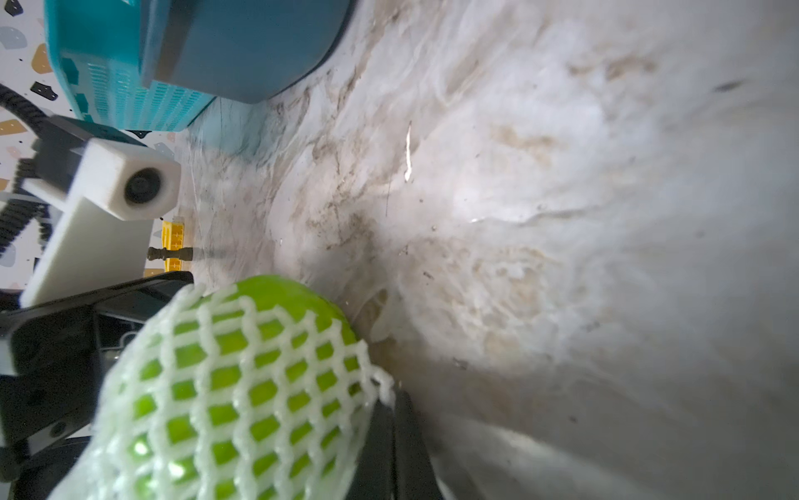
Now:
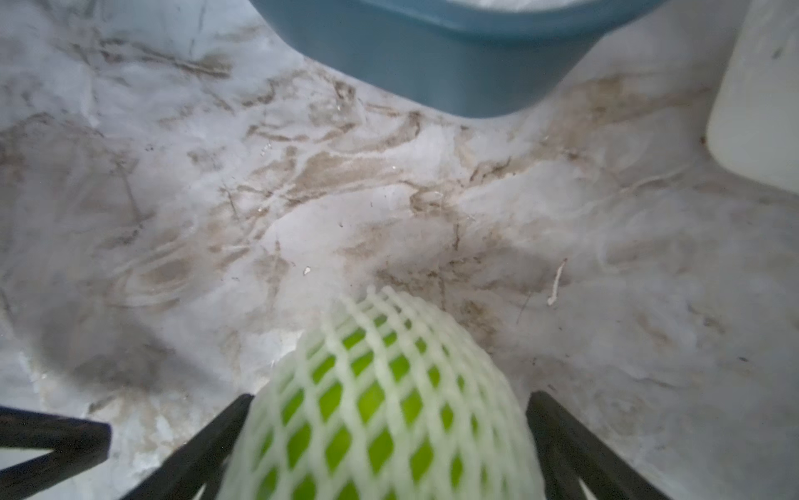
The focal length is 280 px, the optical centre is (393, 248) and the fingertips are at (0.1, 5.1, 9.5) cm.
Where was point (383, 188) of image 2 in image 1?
[300, 157]
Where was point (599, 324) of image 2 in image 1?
[457, 172]
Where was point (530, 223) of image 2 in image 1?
[377, 109]
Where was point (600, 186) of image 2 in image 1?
[423, 20]
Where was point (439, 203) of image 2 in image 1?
[325, 143]
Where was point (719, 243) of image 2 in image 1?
out of view
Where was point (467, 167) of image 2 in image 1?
[334, 101]
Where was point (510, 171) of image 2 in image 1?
[357, 77]
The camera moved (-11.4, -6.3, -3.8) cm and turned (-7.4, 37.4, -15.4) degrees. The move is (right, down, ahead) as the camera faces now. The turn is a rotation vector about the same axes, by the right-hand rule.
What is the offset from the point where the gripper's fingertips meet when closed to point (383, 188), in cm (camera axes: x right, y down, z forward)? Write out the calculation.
Match in image 1: (300, 157)
Lens distortion: small
Without the rotation = (300, 157) rotated by (7.4, -37.4, 15.4) degrees = (31, -37)
Disparity in x = 31 − 383 = -352 px
Pixels from centre = 31 − 393 = -362 px
Depth = (focal length × move right − pixels from centre × move ahead) ÷ disparity = (280 × (-11.4) − (-362) × (-3.8)) ÷ (-352) = (-3192 − 1375.6) ÷ (-352) = -4567.6 ÷ (-352) = 13.0 cm
Right of the camera ≈ -0.5 cm
Down from the camera ≈ -2.6 cm
Offset = (right, down, depth) − fingertips = (-0.5, -2.6, 13.0) − (0.1, 5.1, 9.5) = (-0.6, -7.7, 3.5) cm
Between the fingers? no
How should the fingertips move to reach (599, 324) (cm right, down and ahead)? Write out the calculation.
Match in image 1: (457, 172)
Lens distortion: small
Without the rotation = (457, 172) rotated by (7.4, -37.4, 15.4) degrees = (293, 122)
Disparity in x = 293 − 599 = -306 px
Pixels from centre = 293 − 393 = -100 px
Depth = (focal length × move right − pixels from centre × move ahead) ÷ disparity = (280 × (-11.4) − (-100) × (-3.8)) ÷ (-306) = (-3192 − 380) ÷ (-306) = -3572 ÷ (-306) = 11.7 cm
Right of the camera ≈ 8.6 cm
Down from the camera ≈ 3.0 cm
Offset = (right, down, depth) − fingertips = (8.6, 3.0, 11.7) − (0.1, 5.1, 9.5) = (8.5, -2.1, 2.2) cm
Between the fingers? no
